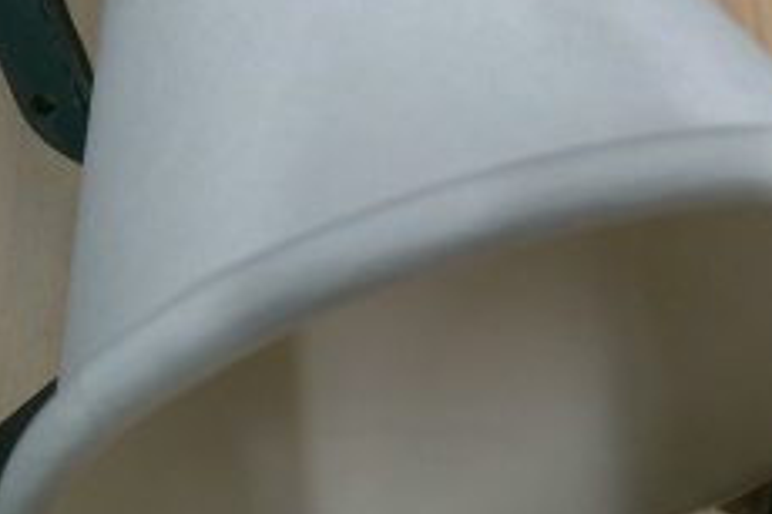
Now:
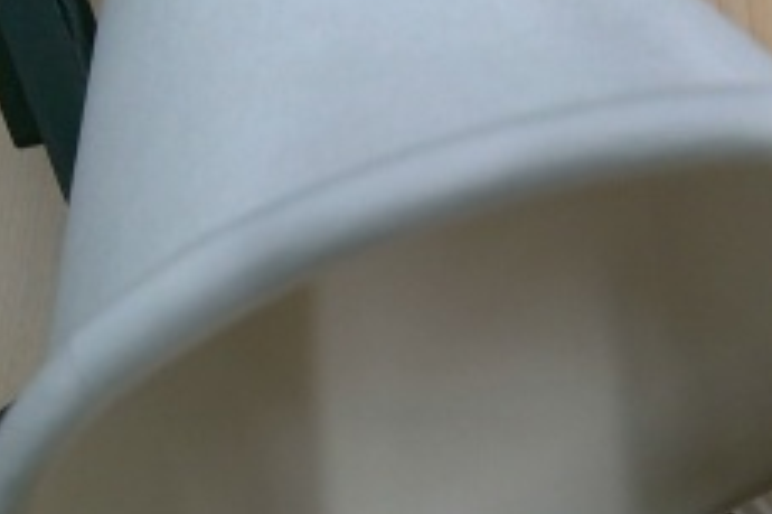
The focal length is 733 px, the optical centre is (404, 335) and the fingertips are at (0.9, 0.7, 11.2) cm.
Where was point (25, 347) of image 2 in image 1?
[13, 294]
